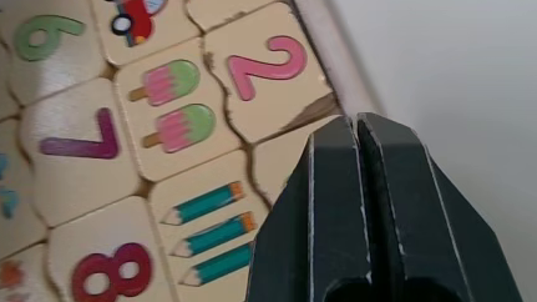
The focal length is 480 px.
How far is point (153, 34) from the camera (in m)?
0.140
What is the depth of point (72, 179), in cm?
12.8
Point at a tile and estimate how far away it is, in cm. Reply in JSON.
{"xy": [74, 137], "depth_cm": 13.1}
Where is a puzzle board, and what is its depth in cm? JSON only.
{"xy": [121, 106], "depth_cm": 13.3}
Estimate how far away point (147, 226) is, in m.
0.122
